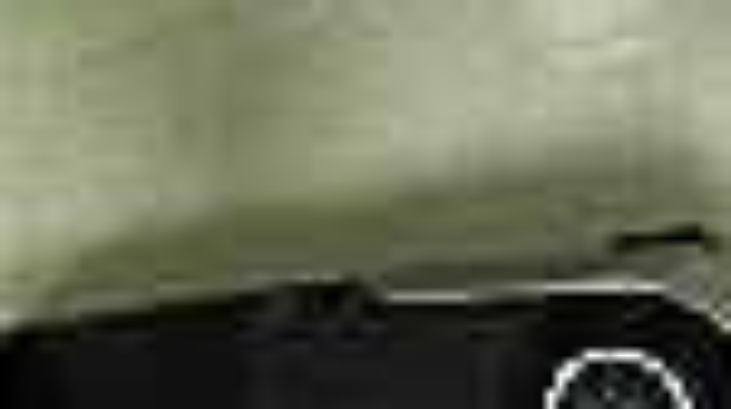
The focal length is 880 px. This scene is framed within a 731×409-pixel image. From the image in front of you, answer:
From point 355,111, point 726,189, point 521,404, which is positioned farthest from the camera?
point 355,111

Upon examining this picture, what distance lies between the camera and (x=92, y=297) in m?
0.812

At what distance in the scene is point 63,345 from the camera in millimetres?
551

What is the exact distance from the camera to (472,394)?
0.397 m

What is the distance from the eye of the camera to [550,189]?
2.239ft

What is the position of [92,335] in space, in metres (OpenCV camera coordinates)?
(-0.173, 0.084, 0.546)

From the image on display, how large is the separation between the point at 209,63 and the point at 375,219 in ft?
0.702

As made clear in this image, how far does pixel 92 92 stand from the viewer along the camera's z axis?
83.1cm

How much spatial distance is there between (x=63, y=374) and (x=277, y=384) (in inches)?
7.37

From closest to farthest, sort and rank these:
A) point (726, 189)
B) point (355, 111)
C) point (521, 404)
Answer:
point (521, 404), point (726, 189), point (355, 111)

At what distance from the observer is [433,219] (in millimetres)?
711

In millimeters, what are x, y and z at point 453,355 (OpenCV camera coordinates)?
(38, 68, 403)

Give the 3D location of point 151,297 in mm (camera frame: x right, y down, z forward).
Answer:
(-196, 85, 790)

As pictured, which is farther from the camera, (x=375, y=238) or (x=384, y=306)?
(x=375, y=238)

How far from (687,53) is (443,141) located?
18.6cm

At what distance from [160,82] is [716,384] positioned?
1.900ft

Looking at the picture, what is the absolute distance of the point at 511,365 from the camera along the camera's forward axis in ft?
1.288

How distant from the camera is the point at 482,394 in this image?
396mm

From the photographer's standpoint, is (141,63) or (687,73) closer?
(687,73)

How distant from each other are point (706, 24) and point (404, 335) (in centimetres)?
38.1

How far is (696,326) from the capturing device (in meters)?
0.372

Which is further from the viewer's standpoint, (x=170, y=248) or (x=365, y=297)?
(x=170, y=248)

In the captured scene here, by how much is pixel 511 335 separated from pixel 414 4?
401 millimetres
